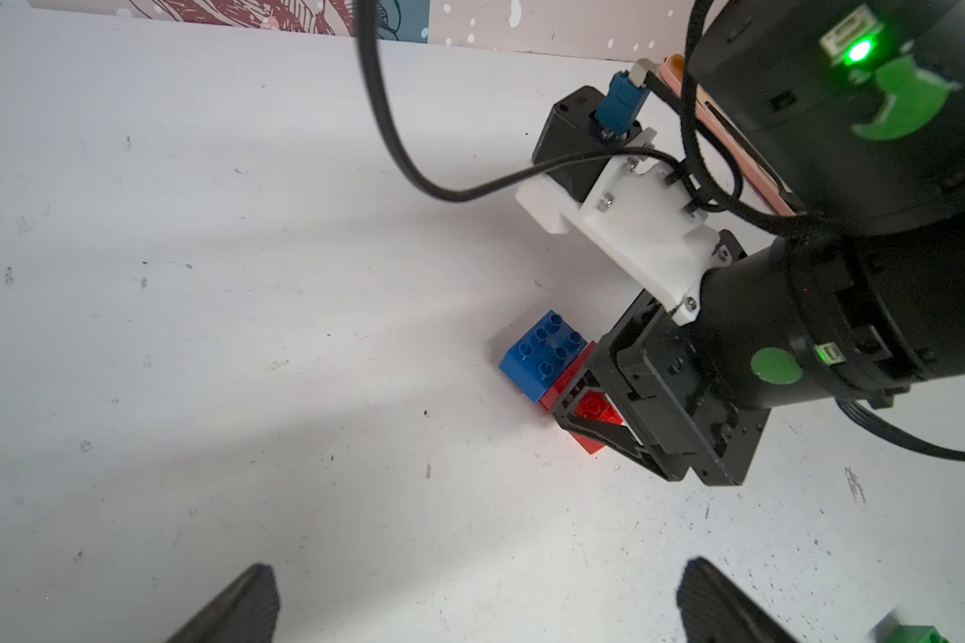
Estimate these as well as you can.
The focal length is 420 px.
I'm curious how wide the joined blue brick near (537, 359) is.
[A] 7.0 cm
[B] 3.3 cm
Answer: B
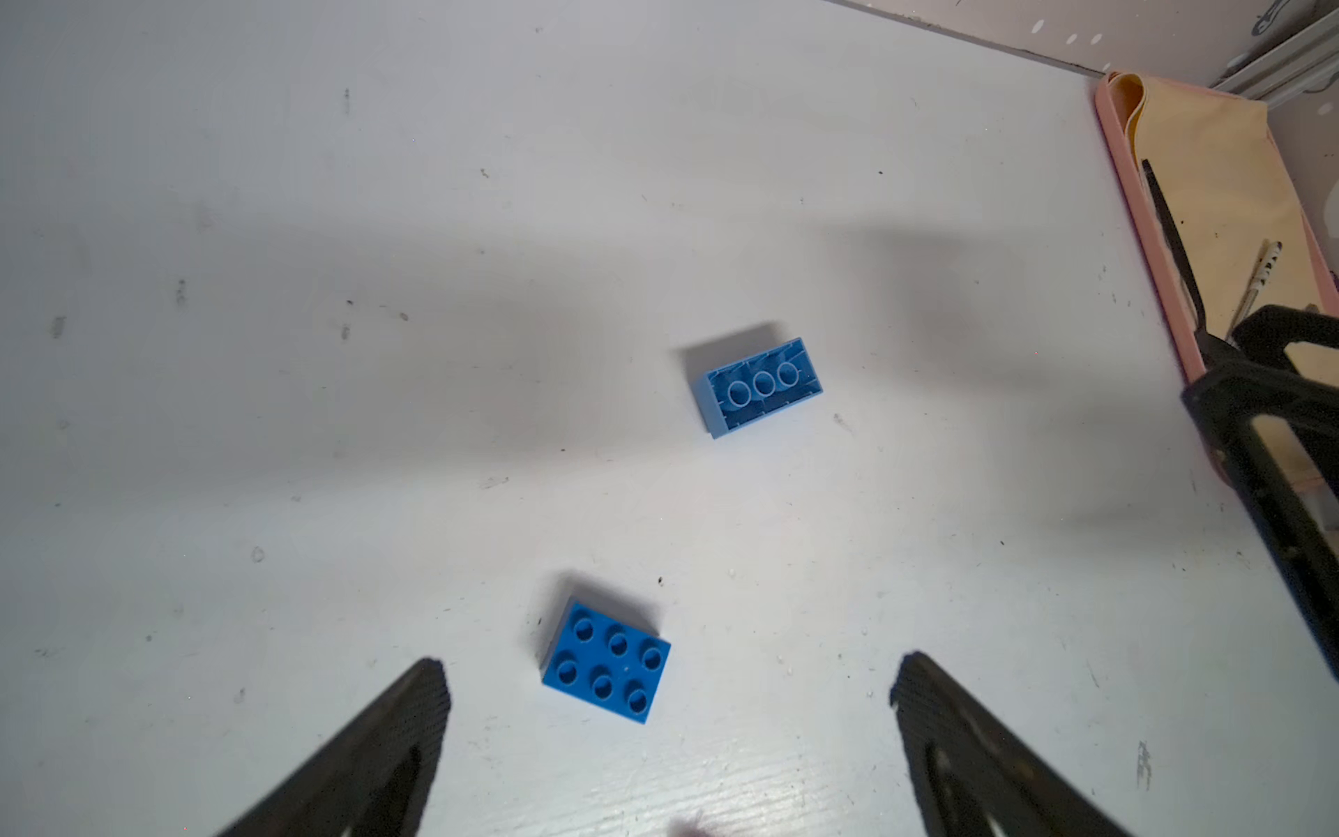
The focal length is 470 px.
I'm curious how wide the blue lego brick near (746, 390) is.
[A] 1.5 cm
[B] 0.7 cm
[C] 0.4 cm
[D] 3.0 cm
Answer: D
